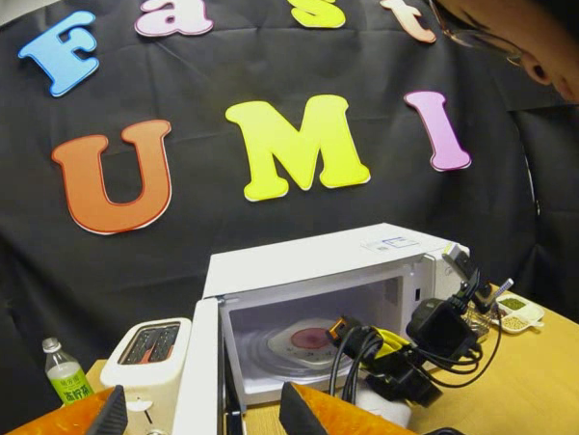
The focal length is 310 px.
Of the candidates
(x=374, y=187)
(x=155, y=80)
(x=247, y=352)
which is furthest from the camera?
(x=374, y=187)

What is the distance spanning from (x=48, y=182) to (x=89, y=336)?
449mm

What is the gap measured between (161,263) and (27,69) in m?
0.741

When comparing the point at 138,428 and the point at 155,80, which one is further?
the point at 155,80

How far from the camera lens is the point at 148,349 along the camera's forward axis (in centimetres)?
35.5

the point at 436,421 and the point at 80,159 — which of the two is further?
the point at 80,159

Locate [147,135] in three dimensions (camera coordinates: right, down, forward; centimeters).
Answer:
(-32.2, -23.3, 65.7)

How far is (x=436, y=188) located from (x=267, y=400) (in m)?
0.765

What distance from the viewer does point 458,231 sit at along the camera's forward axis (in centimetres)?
86.0

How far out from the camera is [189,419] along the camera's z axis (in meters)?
0.137

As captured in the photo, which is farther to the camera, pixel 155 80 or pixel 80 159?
pixel 155 80

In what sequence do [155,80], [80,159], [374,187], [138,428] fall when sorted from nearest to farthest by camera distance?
[138,428], [80,159], [155,80], [374,187]

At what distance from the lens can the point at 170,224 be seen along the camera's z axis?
0.663 m

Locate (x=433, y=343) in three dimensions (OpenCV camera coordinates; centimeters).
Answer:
(15.2, 13.2, 26.2)

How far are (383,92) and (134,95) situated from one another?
686mm

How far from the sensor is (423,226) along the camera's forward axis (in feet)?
2.738

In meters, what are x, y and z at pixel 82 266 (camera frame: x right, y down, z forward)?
(-0.466, 0.118, 0.575)

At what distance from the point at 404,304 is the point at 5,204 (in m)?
0.857

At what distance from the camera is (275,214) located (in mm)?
748

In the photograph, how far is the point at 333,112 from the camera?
790 mm

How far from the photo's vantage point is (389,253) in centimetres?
45.7

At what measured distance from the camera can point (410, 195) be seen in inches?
32.48

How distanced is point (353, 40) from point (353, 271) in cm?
82.9
